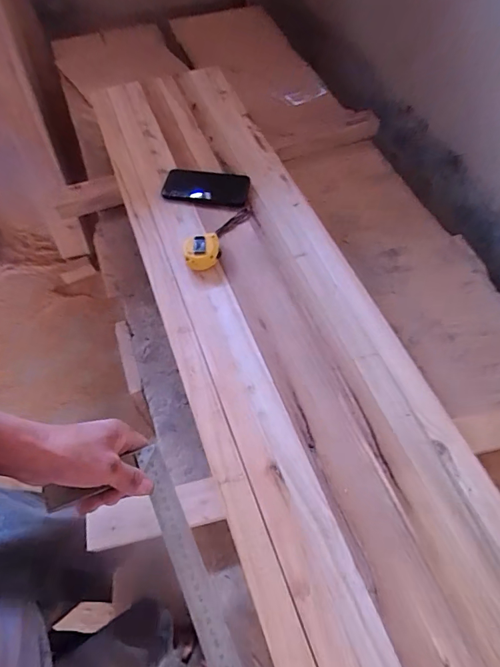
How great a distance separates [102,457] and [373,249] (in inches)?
25.16

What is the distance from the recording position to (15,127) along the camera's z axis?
4.754ft

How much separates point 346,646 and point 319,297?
0.435m

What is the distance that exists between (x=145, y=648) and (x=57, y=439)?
47.8 cm

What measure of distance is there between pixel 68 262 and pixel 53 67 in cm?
70.7

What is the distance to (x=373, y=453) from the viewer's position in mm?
497

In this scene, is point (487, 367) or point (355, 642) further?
point (487, 367)

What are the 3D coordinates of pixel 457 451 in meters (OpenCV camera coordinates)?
(0.258, 0.146, 0.492)

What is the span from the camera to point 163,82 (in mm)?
1026

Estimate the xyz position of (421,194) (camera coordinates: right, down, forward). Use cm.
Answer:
(45.2, -36.6, 104.2)

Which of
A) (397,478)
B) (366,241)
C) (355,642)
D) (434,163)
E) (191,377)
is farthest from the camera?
(434,163)

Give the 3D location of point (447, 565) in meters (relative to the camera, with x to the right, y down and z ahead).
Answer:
(0.214, 0.253, 0.430)

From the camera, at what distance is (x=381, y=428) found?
1.690 feet

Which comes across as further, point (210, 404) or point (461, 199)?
point (461, 199)

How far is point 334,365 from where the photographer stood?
561mm

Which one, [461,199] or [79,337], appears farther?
[79,337]

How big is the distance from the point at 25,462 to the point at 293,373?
13.23 inches

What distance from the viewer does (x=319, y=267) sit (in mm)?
649

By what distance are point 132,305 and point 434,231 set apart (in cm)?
63.2

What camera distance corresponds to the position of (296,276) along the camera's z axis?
639 mm

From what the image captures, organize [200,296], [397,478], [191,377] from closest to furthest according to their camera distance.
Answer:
[397,478] → [191,377] → [200,296]

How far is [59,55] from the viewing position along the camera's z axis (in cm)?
144.8

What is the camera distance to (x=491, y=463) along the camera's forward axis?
0.577 metres
